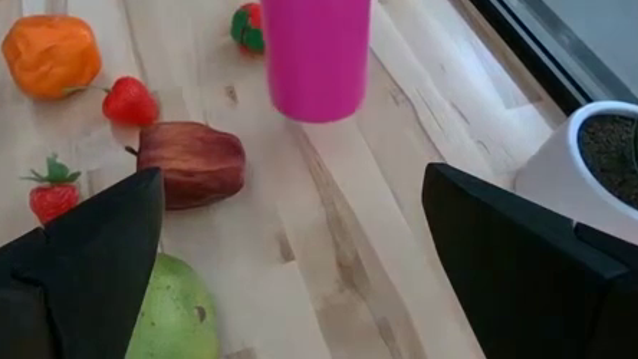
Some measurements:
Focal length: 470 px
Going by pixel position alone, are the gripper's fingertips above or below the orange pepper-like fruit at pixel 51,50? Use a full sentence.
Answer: In the image, the gripper's fingertips are below the orange pepper-like fruit at pixel 51,50.
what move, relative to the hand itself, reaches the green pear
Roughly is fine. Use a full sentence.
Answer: 0.05 m to the left, 0.13 m down and 0.08 m forward to get there.
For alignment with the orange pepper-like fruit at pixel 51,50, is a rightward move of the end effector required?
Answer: no
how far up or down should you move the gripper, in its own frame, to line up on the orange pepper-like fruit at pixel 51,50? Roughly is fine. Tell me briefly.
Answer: The gripper should go 0.03 m down.
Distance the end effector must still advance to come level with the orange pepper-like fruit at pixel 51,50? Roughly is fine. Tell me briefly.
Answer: Looks like 0.26 m.
